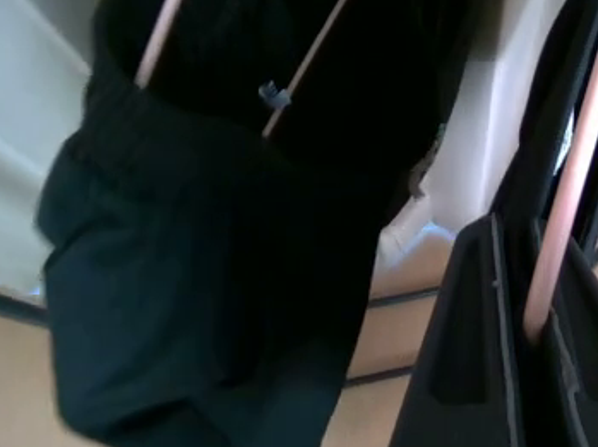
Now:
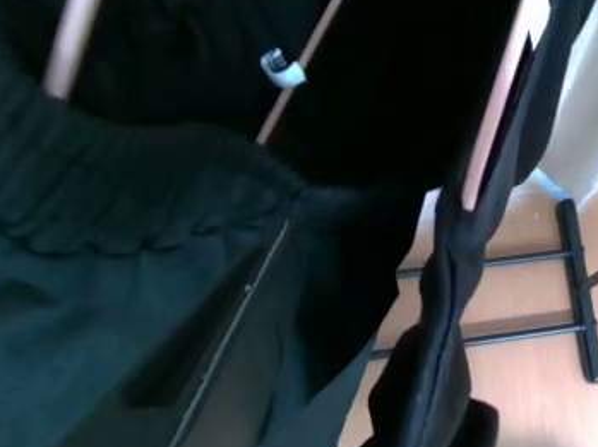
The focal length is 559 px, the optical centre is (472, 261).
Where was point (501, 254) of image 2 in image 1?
hidden
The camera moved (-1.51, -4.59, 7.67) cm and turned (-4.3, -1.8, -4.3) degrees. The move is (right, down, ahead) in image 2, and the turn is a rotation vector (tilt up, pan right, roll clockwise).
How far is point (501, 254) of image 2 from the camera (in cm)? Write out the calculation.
Match in image 1: hidden, so can't triangulate
Depth by eye ≈ 126.8 cm
